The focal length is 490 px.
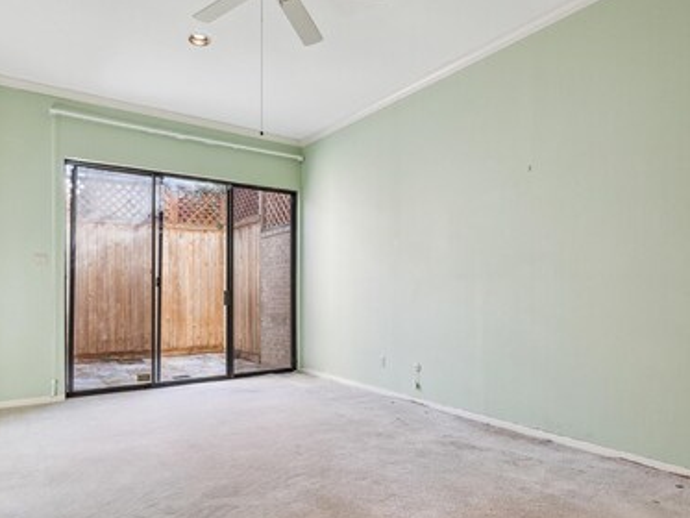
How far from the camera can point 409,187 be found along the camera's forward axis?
179 inches

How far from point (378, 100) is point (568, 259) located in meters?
2.49

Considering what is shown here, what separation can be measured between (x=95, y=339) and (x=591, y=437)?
455 centimetres

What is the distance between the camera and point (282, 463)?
2.74 metres

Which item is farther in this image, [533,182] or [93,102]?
[93,102]

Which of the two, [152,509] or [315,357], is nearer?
[152,509]

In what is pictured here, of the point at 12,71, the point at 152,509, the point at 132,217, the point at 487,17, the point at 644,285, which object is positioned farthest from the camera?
the point at 132,217

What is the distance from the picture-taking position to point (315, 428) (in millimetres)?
3478

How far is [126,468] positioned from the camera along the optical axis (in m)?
2.62

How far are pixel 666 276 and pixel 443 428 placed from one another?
170 cm

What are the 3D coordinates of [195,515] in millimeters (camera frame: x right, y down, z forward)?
(-670, 1144, 2076)

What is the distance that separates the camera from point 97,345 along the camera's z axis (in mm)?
4977

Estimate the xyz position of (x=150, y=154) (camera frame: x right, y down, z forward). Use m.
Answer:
(-1.97, -1.04, 4.98)

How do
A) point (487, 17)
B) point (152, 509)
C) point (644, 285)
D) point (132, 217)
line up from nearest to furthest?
1. point (152, 509)
2. point (644, 285)
3. point (487, 17)
4. point (132, 217)

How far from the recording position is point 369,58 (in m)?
4.04

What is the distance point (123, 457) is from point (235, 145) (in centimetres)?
367

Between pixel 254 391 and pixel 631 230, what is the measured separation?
342 centimetres

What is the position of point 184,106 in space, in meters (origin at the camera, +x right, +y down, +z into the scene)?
(-1.62, -1.50, 4.98)

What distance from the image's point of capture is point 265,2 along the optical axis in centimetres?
322

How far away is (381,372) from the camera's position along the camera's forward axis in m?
4.73

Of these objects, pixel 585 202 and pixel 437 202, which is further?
pixel 437 202

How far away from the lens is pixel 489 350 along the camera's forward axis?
3704 millimetres

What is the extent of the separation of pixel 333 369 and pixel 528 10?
368cm
